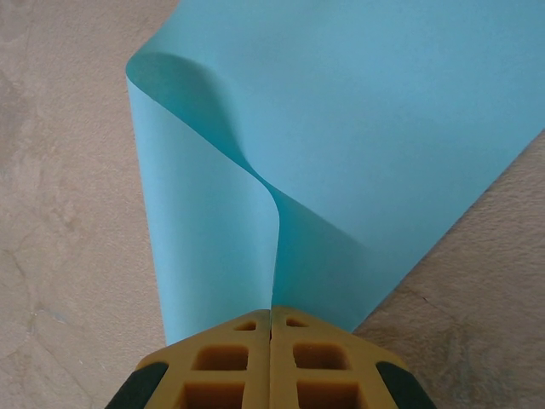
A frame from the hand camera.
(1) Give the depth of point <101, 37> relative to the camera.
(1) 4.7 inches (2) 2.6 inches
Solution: (1)
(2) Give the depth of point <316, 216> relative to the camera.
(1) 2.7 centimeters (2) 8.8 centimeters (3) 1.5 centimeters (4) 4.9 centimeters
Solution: (2)
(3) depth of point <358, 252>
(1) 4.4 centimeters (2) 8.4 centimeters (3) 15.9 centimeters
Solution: (2)
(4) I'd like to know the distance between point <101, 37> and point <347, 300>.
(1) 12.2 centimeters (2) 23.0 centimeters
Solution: (1)
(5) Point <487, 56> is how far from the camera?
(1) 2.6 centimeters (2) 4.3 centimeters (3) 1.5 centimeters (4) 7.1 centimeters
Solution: (4)
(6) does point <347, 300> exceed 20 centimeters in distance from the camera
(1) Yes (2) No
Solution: (2)
